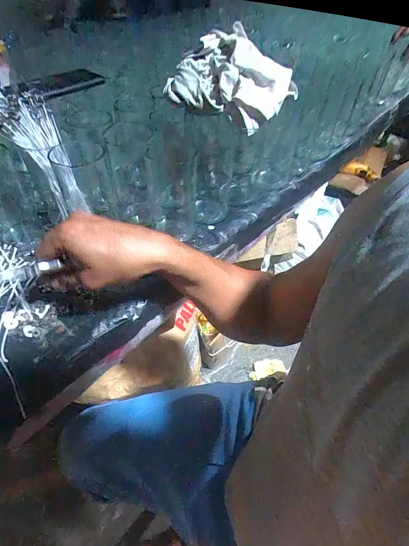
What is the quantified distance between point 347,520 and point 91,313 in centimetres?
31.9

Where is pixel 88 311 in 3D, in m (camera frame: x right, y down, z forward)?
(-0.148, 0.049, 0.373)

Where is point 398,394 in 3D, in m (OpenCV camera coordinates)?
(0.122, 0.076, 0.184)

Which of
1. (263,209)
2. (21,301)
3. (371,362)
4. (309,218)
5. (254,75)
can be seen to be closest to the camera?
(371,362)

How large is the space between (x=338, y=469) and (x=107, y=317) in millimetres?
286

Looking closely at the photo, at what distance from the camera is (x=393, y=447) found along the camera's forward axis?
0.590ft

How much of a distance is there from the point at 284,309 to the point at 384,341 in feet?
0.74

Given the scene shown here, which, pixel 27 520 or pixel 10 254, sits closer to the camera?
pixel 10 254

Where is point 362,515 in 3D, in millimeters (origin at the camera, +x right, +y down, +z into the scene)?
(105, 162, 195)

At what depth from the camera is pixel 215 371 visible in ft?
3.52

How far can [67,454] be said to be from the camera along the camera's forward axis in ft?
1.61

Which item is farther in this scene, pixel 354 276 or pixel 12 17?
pixel 12 17

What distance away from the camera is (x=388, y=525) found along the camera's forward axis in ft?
0.59

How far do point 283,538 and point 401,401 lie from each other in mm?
195

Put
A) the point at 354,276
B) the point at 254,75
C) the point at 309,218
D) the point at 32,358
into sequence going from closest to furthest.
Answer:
the point at 354,276
the point at 32,358
the point at 254,75
the point at 309,218

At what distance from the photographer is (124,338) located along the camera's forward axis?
38.5 cm

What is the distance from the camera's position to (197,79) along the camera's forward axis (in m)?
0.46

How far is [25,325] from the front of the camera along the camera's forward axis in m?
0.35

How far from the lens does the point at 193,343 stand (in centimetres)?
78.9

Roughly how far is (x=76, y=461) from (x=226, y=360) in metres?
0.67

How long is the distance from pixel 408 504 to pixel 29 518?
38.66 inches

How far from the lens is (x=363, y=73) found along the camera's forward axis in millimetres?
705

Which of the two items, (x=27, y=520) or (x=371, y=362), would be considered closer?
(x=371, y=362)
